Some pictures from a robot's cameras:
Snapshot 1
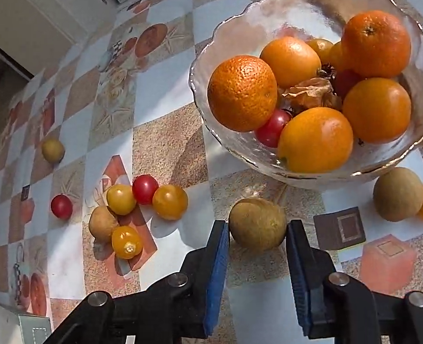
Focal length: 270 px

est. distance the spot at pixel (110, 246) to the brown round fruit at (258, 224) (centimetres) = 13
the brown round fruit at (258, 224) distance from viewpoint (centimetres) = 11
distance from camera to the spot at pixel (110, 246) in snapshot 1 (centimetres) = 19
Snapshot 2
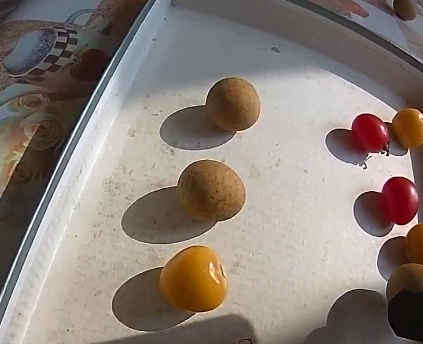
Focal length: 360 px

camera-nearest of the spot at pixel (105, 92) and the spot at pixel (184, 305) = spot at pixel (184, 305)
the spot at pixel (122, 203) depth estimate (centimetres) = 15
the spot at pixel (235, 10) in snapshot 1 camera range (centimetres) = 22
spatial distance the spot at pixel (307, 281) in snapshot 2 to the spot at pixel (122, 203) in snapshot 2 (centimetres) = 9
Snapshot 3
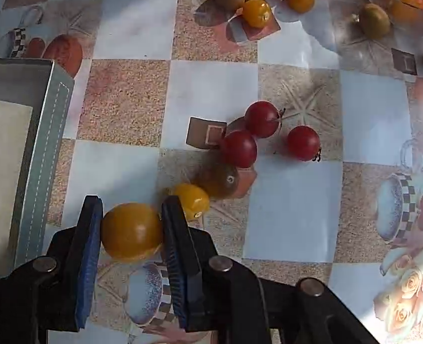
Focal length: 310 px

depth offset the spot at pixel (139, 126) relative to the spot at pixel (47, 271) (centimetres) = 14
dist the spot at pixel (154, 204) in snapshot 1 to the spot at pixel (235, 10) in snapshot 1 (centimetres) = 19
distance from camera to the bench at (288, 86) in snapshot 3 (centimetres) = 21
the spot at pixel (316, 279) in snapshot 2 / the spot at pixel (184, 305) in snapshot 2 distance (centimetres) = 7
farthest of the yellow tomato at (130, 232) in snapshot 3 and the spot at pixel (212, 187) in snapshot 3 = spot at pixel (212, 187) in snapshot 3
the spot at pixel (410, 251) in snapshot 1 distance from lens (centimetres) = 10
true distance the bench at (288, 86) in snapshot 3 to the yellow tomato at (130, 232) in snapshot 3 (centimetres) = 15
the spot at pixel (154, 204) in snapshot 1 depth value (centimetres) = 16
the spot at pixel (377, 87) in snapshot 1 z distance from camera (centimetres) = 10
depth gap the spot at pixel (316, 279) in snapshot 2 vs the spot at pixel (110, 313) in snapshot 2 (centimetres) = 3
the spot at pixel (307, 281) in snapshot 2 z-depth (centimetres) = 15
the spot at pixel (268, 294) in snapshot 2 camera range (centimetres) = 14
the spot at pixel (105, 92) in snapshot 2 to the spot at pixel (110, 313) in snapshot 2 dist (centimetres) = 9
